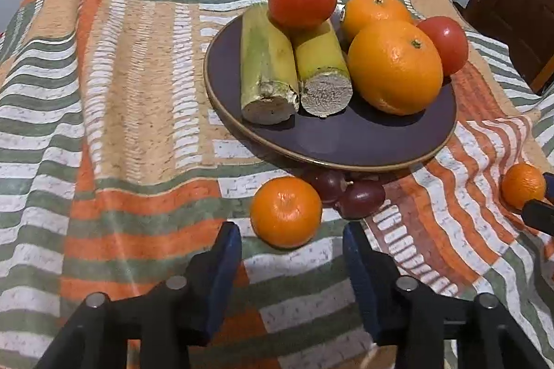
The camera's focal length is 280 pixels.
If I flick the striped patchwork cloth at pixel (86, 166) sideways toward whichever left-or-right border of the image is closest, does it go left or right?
left
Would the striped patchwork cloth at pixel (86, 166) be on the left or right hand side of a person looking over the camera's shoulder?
left
